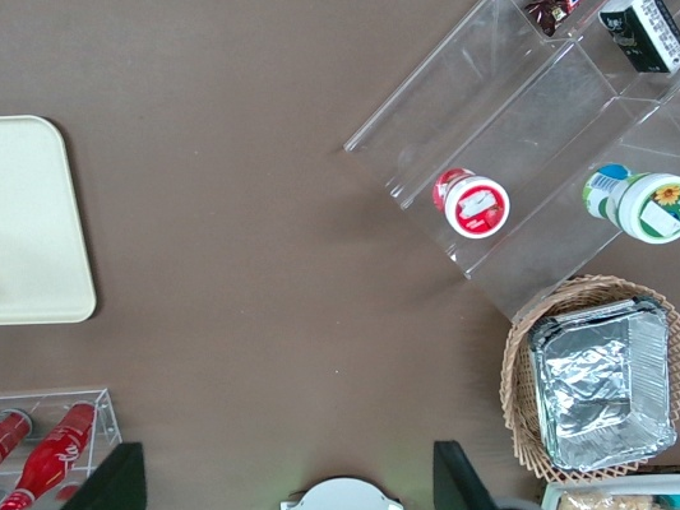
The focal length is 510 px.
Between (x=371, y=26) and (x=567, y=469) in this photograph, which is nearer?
(x=371, y=26)

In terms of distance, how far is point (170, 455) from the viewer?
71.7cm

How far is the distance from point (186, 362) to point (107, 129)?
12.20 inches

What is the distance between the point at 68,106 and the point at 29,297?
0.818 ft

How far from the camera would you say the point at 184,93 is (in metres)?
0.571

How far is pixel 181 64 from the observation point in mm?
562

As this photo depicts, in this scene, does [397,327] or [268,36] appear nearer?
[268,36]

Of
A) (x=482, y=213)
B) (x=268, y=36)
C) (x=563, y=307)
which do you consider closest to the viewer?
(x=482, y=213)

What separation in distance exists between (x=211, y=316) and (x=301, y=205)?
0.623ft

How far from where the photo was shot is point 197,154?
59.0cm

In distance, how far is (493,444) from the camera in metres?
0.728

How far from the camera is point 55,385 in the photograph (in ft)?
2.233

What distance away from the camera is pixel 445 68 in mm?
569

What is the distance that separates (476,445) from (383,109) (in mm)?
497

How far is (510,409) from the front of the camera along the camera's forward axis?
622 mm

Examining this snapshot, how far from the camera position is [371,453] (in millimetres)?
725

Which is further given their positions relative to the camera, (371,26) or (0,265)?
(0,265)

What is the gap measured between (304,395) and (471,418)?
23.8 cm

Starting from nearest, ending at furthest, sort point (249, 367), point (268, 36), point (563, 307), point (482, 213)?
point (482, 213), point (268, 36), point (563, 307), point (249, 367)

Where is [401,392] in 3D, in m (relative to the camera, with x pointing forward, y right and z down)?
(0.697, 0.085, 0.190)

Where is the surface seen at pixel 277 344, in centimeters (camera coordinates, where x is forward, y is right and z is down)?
(66.8, -8.3, 12.0)

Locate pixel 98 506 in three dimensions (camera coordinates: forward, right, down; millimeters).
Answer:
(114, -56, 58)

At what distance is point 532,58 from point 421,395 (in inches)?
17.38
